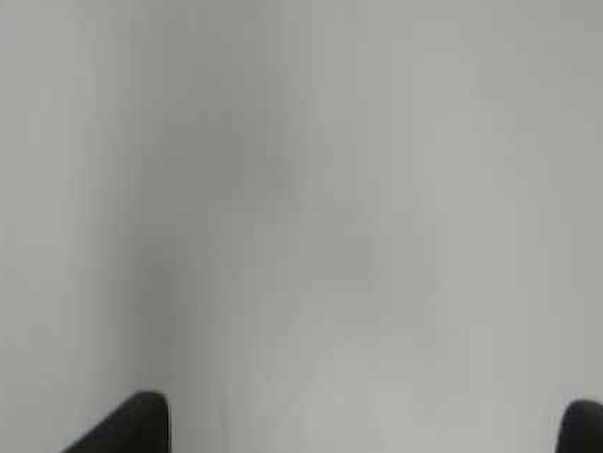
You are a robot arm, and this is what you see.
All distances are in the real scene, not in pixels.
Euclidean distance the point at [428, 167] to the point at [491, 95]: 2.1 inches
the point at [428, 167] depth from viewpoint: 14.6 inches
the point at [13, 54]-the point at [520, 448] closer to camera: the point at [520, 448]
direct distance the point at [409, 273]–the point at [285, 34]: 5.9 inches
